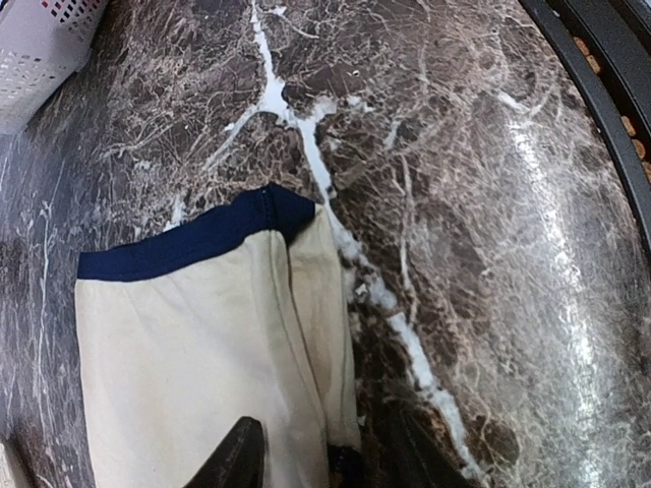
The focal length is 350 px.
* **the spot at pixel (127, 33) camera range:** 9 inches
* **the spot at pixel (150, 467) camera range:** 5 inches
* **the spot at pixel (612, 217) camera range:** 3 inches
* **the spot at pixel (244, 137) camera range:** 6 inches
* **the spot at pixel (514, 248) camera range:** 4 inches
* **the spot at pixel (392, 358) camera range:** 4 inches
